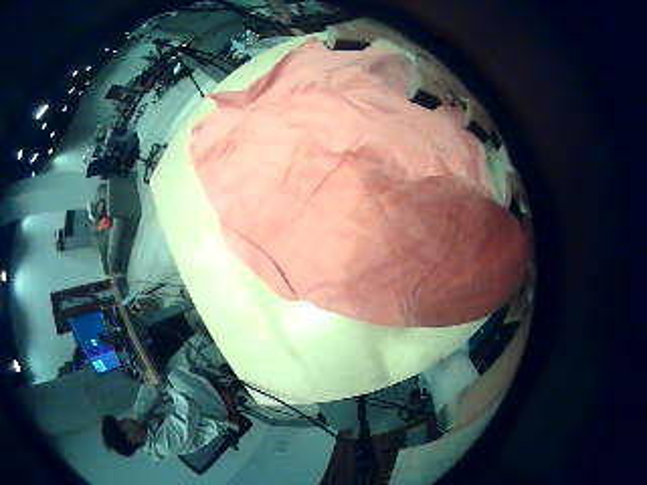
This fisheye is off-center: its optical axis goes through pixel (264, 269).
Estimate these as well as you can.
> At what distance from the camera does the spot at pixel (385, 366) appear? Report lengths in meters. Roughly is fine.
0.16m
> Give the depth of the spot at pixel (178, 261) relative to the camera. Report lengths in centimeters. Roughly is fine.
35cm
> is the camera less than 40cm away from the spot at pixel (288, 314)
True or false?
True
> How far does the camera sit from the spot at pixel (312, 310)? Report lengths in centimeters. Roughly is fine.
21cm
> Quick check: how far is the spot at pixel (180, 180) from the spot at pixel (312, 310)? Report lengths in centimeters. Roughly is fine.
40cm
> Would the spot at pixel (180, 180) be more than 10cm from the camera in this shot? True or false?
True
